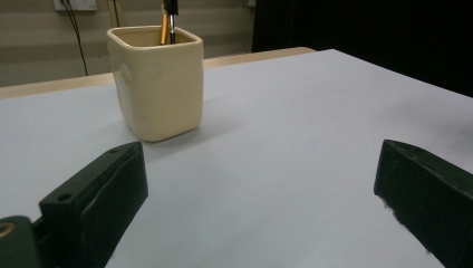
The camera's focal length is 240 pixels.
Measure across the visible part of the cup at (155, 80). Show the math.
Real span ≈ 13.6 cm
Opposite edges: (155, 26), (155, 141)
Span in the image = 141 - 26 = 115 px
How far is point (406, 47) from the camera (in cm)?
95.6
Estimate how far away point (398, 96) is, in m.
0.460
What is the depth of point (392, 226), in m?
0.218
